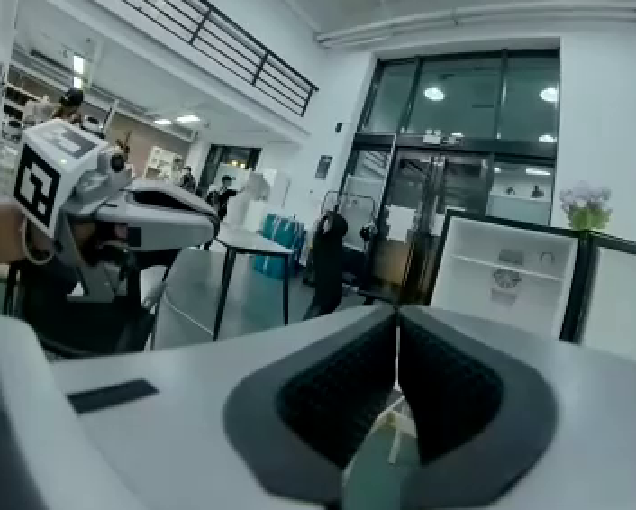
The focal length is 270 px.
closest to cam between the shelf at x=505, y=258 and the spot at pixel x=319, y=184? The shelf at x=505, y=258.
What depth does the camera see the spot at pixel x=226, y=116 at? Approx. 16.2 feet.
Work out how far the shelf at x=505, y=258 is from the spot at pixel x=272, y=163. Approx. 19.1 feet.
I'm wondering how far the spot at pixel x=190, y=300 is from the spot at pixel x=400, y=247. Approx. 9.8 feet.
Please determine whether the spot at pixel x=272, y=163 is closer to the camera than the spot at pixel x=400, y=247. No.
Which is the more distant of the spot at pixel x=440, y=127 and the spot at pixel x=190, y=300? The spot at pixel x=440, y=127.
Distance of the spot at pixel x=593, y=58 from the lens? Approx. 5.7 feet.
